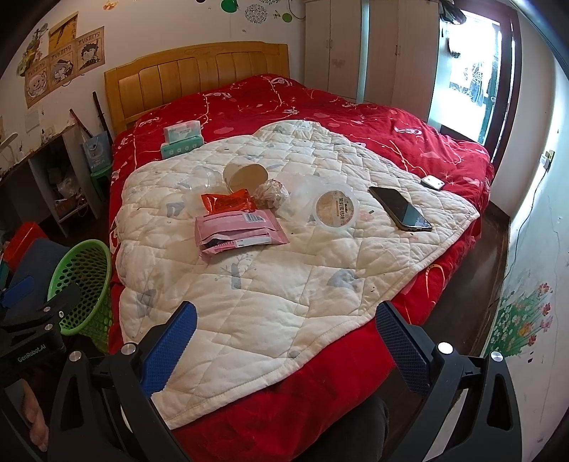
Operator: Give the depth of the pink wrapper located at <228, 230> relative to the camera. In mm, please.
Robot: 296 millimetres.
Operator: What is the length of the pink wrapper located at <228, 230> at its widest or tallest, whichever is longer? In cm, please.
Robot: 13.1 centimetres.
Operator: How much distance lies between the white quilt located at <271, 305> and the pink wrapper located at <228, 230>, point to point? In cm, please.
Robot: 12.4 centimetres.
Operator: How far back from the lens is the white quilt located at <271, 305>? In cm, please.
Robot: 23.4 centimetres.
